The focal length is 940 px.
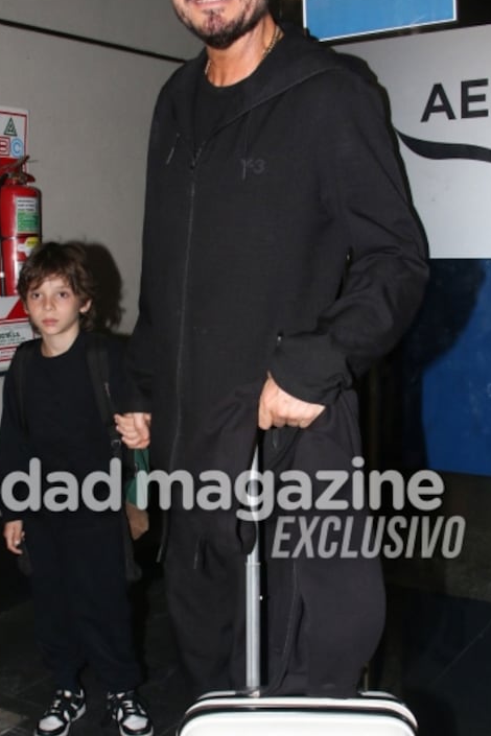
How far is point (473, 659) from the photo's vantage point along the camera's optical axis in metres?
2.99

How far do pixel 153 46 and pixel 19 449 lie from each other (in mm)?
2227

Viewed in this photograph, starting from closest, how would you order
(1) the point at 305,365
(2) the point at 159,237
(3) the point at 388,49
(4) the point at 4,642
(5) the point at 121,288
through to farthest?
(1) the point at 305,365
(2) the point at 159,237
(3) the point at 388,49
(4) the point at 4,642
(5) the point at 121,288

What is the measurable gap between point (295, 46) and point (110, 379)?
3.66ft

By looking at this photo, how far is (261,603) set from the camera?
1716 millimetres

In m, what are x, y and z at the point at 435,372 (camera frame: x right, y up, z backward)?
(0.58, -0.01, -2.94)

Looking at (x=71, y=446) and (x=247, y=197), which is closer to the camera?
(x=247, y=197)

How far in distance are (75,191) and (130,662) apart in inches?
75.6

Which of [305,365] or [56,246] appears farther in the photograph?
[56,246]

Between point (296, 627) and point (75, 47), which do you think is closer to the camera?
point (296, 627)

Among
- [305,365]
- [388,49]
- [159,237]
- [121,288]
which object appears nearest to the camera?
[305,365]

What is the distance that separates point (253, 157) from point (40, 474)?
4.14ft

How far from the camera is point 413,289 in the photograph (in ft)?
5.14

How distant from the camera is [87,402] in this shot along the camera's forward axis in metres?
2.55

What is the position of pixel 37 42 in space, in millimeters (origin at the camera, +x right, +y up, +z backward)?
(-762, 1187, -3488)

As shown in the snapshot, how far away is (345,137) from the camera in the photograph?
1.60 meters

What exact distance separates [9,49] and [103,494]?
68.2 inches

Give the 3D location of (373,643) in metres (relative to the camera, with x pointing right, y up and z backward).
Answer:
(0.23, -0.49, -1.65)

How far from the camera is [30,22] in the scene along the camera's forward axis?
3.45 metres

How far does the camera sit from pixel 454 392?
9.53ft

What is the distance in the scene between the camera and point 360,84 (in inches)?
64.2

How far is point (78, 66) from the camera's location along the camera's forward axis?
12.1 feet

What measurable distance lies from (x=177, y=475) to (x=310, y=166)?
61cm
